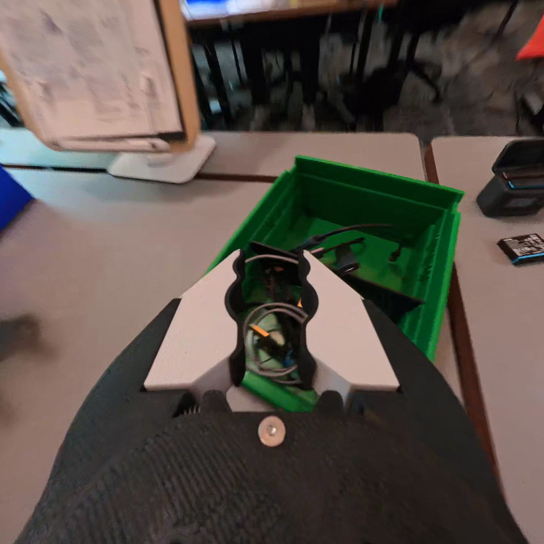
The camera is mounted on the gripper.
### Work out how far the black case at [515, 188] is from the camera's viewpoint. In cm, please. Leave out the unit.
32.5

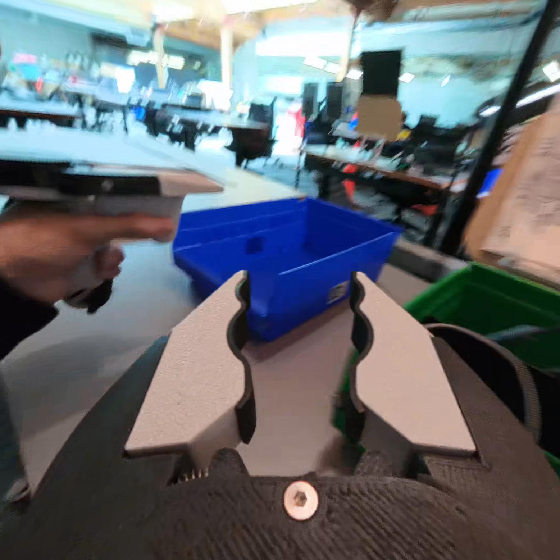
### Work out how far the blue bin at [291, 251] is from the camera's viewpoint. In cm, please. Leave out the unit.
59.2

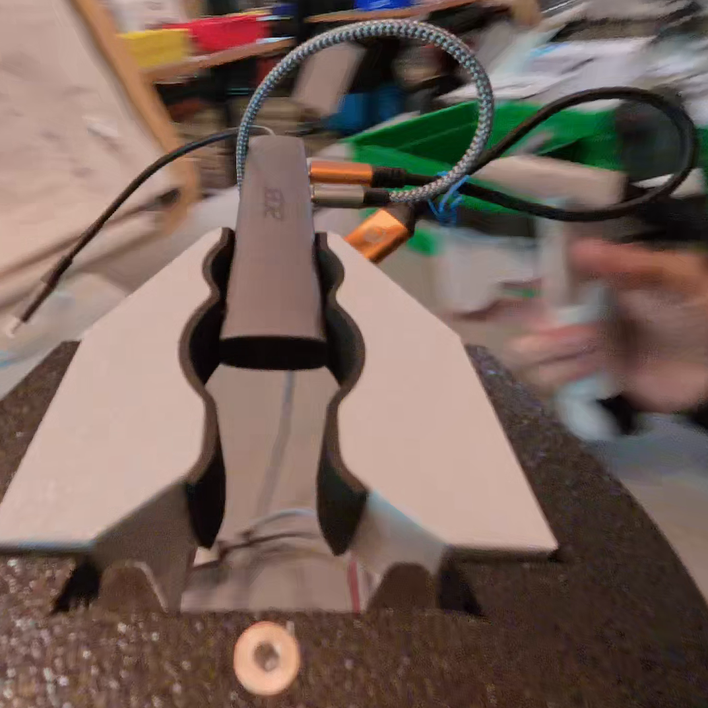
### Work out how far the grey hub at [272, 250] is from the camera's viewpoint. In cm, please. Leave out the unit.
12.2

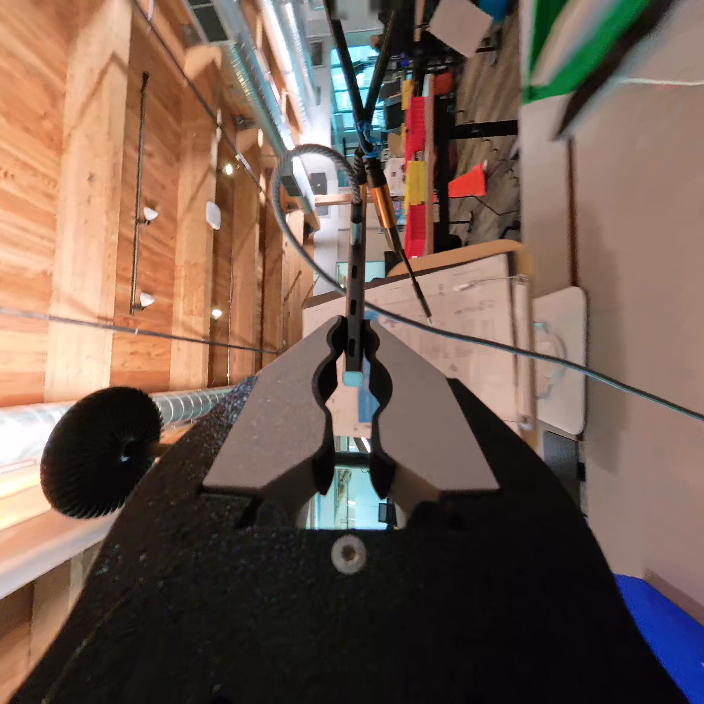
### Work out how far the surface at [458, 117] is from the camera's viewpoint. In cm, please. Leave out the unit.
421.1

